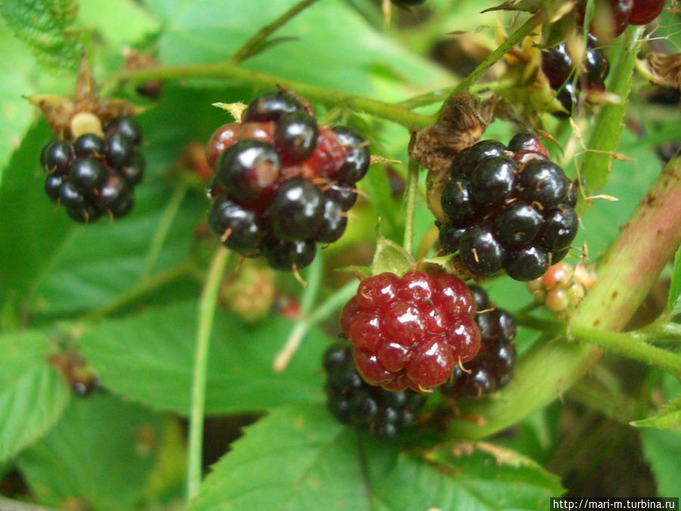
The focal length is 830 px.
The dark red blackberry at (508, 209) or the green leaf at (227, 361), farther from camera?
green leaf

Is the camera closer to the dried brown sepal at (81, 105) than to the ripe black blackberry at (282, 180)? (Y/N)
N

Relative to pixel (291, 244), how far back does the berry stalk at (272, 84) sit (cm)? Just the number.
2.6

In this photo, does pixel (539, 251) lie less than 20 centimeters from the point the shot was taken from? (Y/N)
Y

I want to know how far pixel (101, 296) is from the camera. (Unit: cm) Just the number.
15.3

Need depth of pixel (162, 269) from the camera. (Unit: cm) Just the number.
15.6

